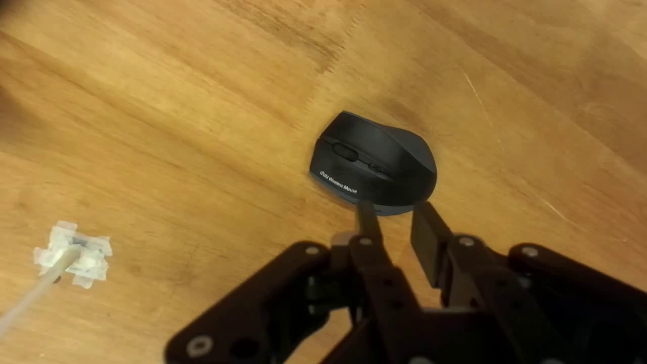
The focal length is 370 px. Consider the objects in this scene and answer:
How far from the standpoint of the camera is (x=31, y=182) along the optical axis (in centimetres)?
25.5

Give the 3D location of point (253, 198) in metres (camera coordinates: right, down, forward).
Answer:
(-0.055, 0.012, 0.286)

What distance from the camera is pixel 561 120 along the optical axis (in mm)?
322

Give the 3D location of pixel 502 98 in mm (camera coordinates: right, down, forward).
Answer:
(147, -70, 307)

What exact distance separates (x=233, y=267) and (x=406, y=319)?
0.770ft

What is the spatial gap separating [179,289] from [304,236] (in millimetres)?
105

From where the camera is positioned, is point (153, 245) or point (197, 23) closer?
point (197, 23)

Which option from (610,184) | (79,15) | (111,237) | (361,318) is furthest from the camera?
(610,184)

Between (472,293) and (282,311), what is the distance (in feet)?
0.17

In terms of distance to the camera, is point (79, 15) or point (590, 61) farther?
point (590, 61)

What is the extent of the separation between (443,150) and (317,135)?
10.7 centimetres

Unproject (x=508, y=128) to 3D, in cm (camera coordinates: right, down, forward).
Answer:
(15.6, -4.6, 31.4)

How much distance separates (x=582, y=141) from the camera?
1.087 ft

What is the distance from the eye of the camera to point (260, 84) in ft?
0.88

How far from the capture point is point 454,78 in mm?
295

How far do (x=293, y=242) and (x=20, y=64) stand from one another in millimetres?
220

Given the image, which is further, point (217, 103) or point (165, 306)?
point (165, 306)

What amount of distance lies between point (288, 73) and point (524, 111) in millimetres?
201

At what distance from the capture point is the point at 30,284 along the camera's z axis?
0.27 metres

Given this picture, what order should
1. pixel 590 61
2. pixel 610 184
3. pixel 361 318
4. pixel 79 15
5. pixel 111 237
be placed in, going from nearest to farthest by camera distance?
1. pixel 361 318
2. pixel 79 15
3. pixel 111 237
4. pixel 590 61
5. pixel 610 184

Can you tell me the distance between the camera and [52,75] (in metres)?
0.24

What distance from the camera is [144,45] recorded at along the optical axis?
249 mm

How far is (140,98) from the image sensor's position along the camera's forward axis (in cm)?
25.6
